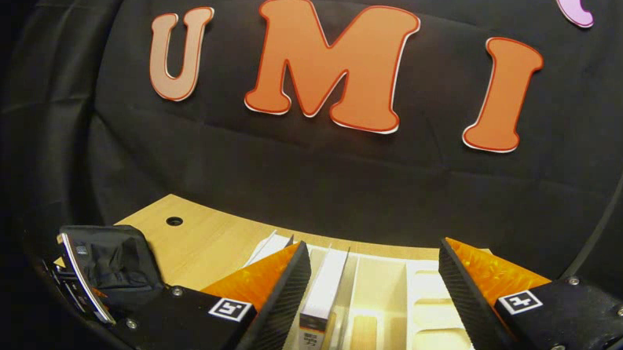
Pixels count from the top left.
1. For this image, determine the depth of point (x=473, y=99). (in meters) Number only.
0.419
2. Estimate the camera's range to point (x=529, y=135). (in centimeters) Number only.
41.4
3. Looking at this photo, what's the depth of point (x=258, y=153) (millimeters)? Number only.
638
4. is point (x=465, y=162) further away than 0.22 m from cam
yes
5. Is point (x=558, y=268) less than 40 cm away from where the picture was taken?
no
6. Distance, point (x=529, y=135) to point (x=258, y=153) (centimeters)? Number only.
67.4
